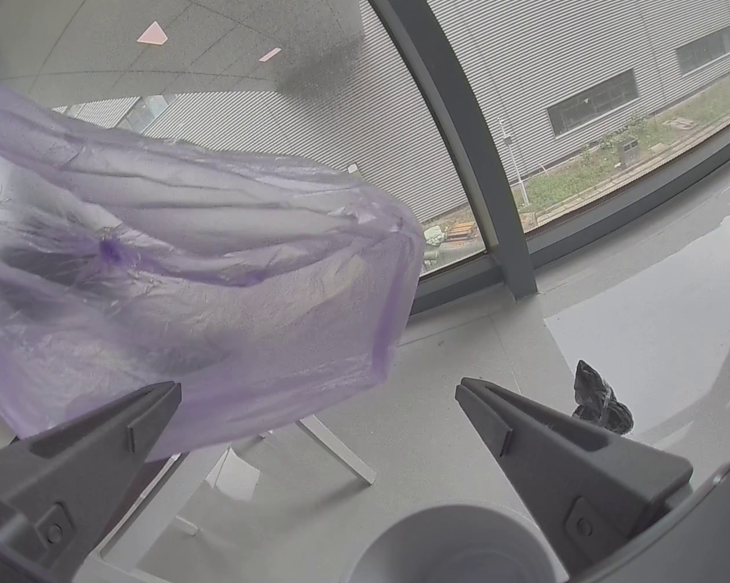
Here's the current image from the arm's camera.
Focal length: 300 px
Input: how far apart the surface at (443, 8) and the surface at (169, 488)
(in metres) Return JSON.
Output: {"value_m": 0.943}
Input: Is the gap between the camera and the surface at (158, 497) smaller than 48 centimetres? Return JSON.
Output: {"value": true}
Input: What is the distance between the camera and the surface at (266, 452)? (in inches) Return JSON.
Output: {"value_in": 28.4}
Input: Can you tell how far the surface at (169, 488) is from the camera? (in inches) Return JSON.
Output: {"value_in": 10.9}
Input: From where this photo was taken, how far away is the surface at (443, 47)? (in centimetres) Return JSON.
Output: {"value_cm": 41.9}
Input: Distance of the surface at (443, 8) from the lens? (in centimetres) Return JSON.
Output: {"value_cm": 47.2}
